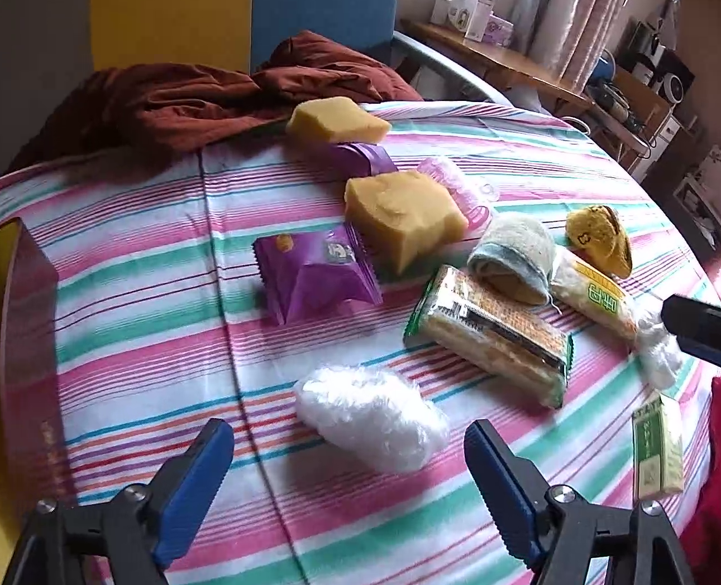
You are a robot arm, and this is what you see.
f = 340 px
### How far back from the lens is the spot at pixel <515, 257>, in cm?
Maybe 19.9 centimeters.

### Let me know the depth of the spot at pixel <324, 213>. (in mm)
About 236 millimeters from the camera.

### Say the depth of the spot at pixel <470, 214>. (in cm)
Roughly 22.9 centimeters from the viewpoint.

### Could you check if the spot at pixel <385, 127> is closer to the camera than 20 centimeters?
No

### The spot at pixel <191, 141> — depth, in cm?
21.9 centimeters.

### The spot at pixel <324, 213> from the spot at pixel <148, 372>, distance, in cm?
Somewhere around 15.3 centimeters.

